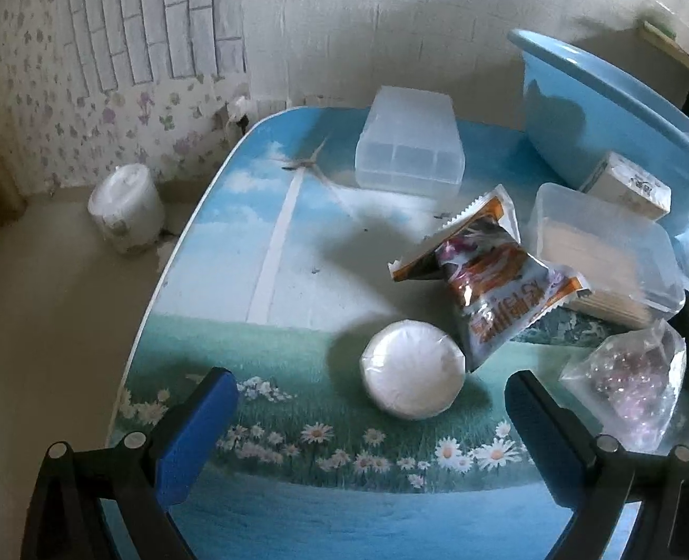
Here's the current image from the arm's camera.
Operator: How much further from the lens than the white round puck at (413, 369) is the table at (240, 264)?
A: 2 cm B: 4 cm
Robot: B
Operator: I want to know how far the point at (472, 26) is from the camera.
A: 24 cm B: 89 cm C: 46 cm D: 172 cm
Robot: C
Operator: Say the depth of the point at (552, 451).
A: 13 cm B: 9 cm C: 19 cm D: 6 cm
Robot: D
